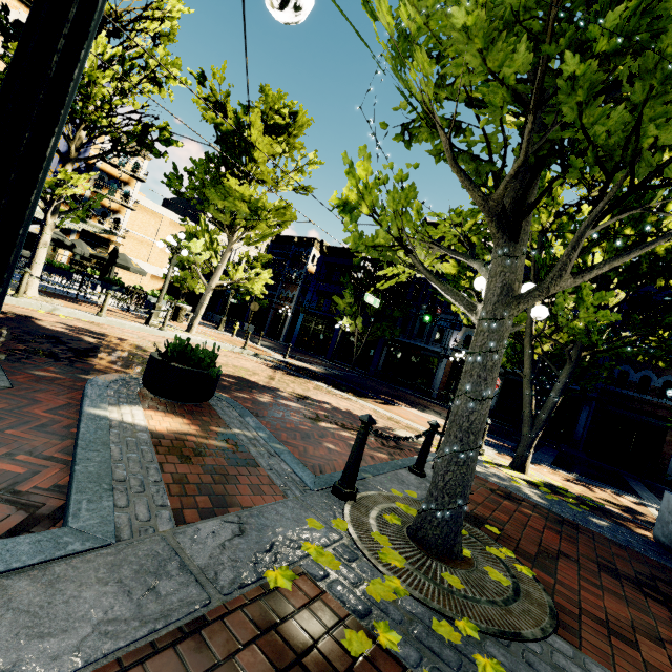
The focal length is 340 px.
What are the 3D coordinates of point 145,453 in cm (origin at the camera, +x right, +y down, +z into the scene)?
(-173, 106, 305)

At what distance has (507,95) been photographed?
7.14ft

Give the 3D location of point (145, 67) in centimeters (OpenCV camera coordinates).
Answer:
(-560, -788, 987)

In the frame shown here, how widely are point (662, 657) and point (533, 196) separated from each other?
12.7 feet

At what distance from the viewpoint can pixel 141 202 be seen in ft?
103

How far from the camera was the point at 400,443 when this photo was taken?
7387mm

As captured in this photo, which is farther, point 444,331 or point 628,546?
point 444,331

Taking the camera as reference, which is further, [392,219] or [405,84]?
[392,219]

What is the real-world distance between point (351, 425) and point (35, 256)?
10711 millimetres

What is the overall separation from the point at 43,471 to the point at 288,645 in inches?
88.1

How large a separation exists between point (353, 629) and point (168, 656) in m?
0.98

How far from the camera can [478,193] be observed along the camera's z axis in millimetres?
2844

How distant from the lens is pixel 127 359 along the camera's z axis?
22.6 ft

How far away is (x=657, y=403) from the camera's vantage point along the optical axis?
58.6ft

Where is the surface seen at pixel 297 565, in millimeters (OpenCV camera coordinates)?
(-255, 1526, 2234)

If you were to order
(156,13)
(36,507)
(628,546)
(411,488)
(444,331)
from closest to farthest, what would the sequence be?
1. (36,507)
2. (411,488)
3. (628,546)
4. (156,13)
5. (444,331)

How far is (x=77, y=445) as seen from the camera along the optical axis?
2.81 m

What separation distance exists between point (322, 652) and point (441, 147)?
3.68 metres

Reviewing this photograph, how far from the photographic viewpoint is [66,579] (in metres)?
1.62

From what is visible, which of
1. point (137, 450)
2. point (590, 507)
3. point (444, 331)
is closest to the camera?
point (137, 450)

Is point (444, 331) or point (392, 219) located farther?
point (444, 331)

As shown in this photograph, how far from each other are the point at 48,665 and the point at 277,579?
3.57 ft

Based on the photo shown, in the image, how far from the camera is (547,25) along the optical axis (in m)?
1.99
